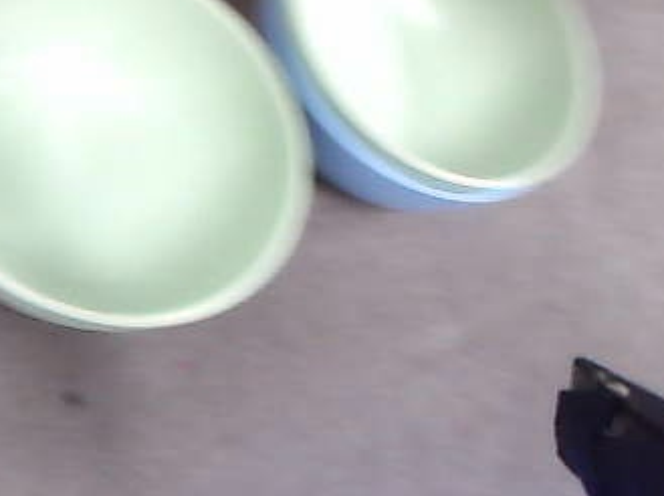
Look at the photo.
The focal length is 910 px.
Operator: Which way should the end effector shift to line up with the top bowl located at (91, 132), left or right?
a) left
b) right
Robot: a
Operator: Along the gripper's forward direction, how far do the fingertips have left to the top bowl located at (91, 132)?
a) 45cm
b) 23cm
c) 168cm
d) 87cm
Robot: b
